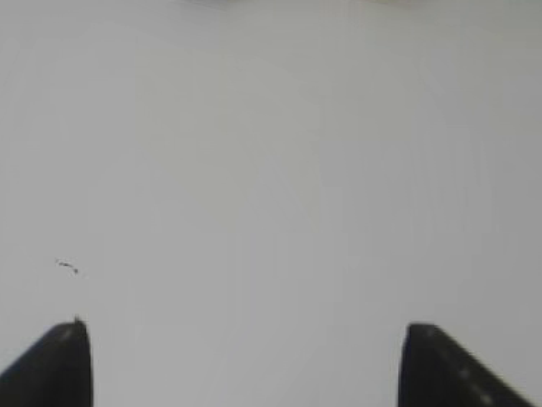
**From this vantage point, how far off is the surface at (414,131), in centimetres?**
45.8 centimetres

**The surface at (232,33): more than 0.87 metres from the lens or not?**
no

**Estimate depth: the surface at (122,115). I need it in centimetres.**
45.8 centimetres

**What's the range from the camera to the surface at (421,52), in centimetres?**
50.9 centimetres

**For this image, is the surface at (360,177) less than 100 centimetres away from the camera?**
yes

